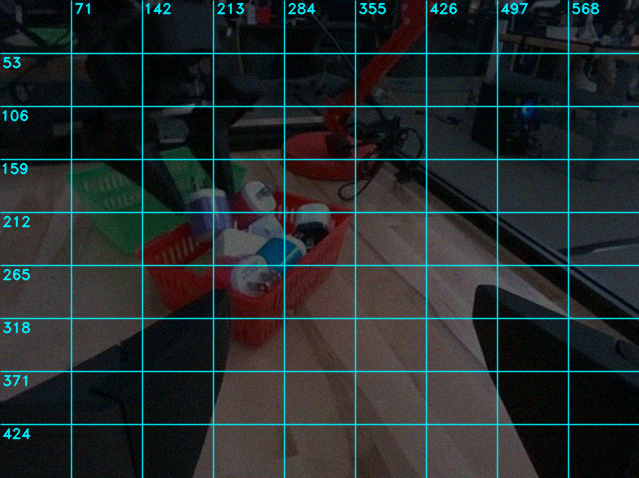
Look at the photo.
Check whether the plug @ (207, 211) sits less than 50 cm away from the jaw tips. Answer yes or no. yes
